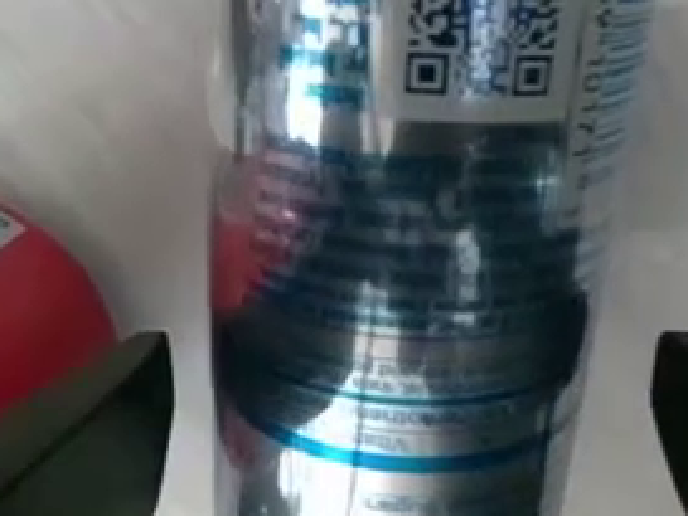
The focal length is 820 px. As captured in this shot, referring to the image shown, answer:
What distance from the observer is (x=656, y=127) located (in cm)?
13.0

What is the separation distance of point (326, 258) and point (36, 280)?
0.240 ft

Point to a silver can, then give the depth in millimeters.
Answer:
(401, 263), 86 millimeters

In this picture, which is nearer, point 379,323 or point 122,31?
point 379,323

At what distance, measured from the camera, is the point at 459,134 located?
8.0 cm

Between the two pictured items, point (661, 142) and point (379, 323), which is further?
point (661, 142)

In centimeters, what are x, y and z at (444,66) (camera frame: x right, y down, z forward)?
(1.0, -1.8, 7.7)

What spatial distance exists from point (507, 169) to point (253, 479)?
0.051 meters

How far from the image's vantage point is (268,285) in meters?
0.093

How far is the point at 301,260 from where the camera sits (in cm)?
8.9

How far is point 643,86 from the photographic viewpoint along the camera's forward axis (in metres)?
0.127

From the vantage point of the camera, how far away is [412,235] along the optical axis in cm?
8.4

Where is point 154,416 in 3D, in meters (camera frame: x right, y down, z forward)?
(-0.022, 0.018, 0.095)

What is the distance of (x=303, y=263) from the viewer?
8.9cm

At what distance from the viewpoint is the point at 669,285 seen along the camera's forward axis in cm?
14.0

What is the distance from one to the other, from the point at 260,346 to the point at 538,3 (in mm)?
49

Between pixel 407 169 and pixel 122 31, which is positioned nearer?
pixel 407 169
